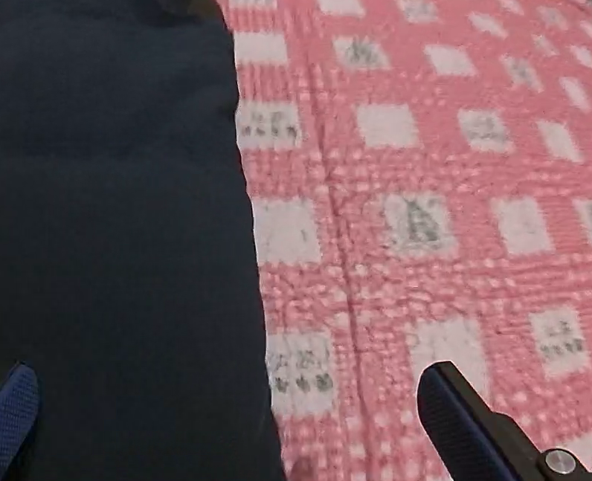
Query: Estimate the camera's range to point (491,390).
Result: 214 millimeters
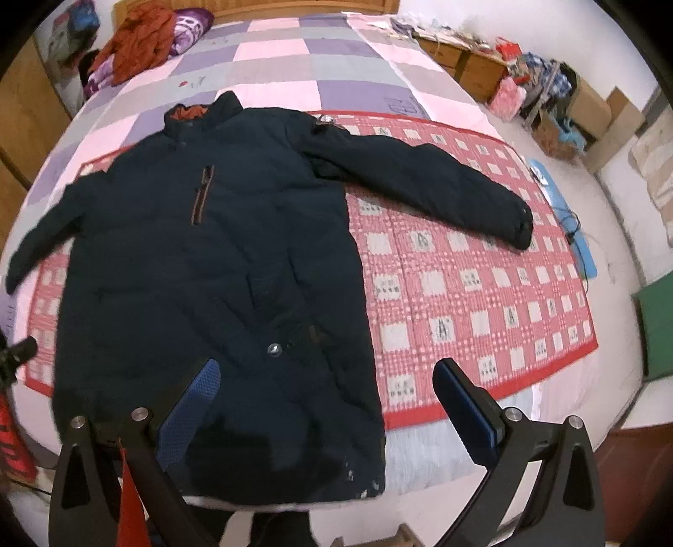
Query: Estimate the camera's range to point (342,150).
Result: 437 millimeters
